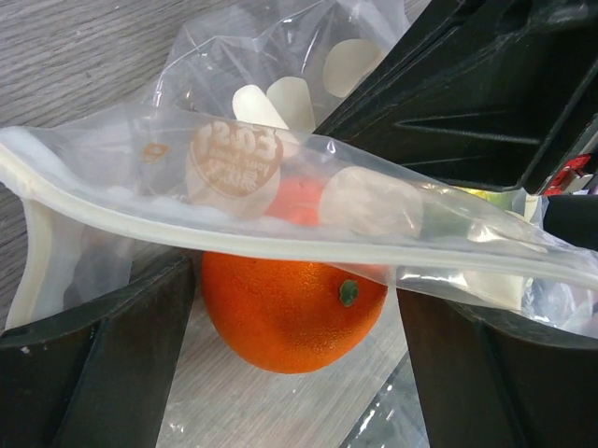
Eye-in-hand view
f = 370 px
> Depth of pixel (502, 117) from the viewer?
12.5 cm
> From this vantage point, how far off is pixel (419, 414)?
26.8 cm
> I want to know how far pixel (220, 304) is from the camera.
12.9 cm
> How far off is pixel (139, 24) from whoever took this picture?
13.5 cm
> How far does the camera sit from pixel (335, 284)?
12.8 cm
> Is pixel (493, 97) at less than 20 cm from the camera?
Yes
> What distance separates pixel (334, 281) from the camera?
12.8 cm
